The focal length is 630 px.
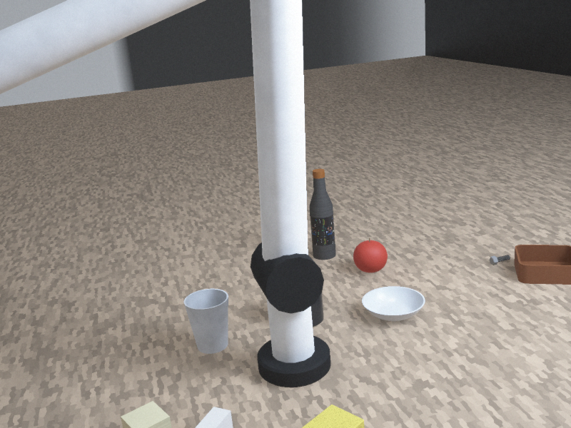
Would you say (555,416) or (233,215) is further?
(233,215)

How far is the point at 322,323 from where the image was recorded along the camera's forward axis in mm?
1316

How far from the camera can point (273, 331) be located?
111.8 cm

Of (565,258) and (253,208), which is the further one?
(253,208)

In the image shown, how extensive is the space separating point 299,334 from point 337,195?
1.056 m

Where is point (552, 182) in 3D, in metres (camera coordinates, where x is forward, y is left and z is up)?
(2.056, -0.871, 0.104)

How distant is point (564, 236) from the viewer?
1.633 meters

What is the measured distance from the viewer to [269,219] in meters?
1.043

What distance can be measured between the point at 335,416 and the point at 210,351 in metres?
0.357

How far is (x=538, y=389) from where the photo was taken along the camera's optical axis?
3.433 feet

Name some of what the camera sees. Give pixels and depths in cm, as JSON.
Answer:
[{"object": "bolt", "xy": [498, 259], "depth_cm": 150.9}, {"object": "bottle", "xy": [322, 219], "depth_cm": 158.8}, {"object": "bowl", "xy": [393, 302], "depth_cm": 136.2}, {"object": "cup", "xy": [209, 319], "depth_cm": 120.6}]

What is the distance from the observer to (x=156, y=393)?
1.131 metres

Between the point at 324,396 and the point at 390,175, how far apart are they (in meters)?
1.331

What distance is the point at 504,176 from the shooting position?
2.158 meters

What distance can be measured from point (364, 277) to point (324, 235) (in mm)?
164

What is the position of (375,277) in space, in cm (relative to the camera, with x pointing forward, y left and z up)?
(150.0, -21.3, -15.2)

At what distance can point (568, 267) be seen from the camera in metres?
1.371

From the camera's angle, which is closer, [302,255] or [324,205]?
[302,255]
